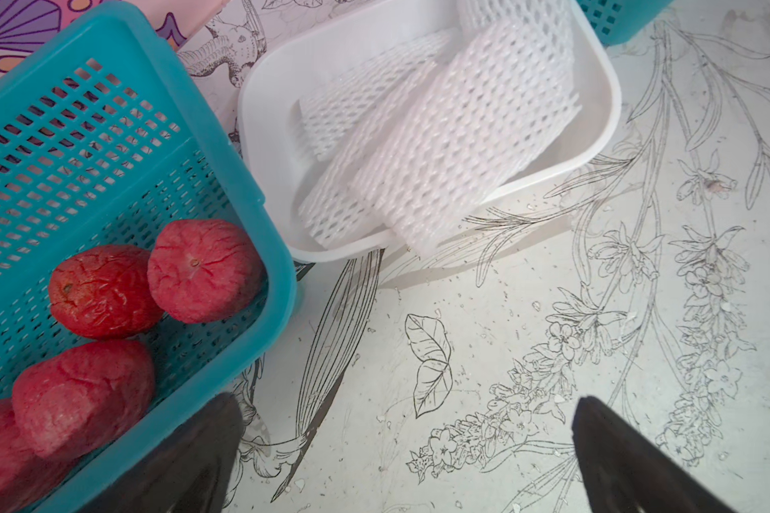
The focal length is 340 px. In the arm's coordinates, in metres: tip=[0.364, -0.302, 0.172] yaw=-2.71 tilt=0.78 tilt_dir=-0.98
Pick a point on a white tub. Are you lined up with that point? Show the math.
White tub: at (265, 98)
Spot straight below the gripper: (441, 366)
Offset right in the image ≈ -0.127 m
Offset up in the image ≈ 0.184 m
Image right, in the arm's axes = (cos(yaw), sin(yaw)) = (cos(-2.71), sin(-2.71)) = (-0.908, -0.418)
Image up, in the arm's axes = (-sin(yaw), cos(yaw)) = (0.418, -0.908)
Move = offset right × image right + offset up × image up = -0.127 × (-0.908, -0.418) + 0.184 × (0.418, -0.908) = (0.192, -0.114) m
Goal = tip + move = (0.364, -0.302) + (0.192, -0.114) = (0.556, -0.416) m
Length of the move = √(0.192² + (-0.114)²) = 0.223 m
Lined up (within 0.02 m)? 0.223 ≥ 0.02, so no
